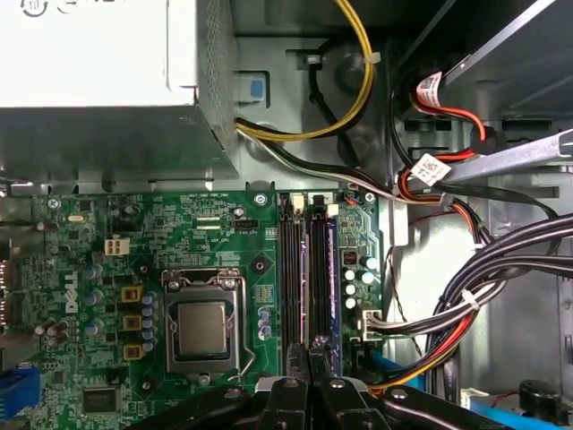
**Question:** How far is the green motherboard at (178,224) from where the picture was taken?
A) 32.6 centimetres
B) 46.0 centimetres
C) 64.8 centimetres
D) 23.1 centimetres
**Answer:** D) 23.1 centimetres

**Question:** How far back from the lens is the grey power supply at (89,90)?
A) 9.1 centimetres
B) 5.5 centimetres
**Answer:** A) 9.1 centimetres

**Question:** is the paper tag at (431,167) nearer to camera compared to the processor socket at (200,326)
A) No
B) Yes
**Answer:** B) Yes

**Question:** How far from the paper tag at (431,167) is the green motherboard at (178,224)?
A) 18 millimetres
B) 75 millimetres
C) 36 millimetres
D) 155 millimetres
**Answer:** D) 155 millimetres

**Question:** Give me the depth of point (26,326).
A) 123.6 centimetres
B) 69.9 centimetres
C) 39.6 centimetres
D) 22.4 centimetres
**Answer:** D) 22.4 centimetres

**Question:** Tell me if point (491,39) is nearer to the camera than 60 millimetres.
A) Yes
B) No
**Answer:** B) No

